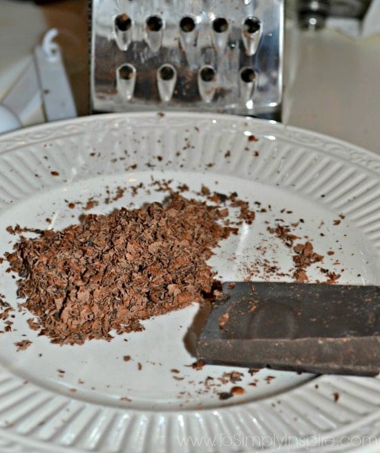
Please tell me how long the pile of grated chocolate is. Around 9.8 cm long.
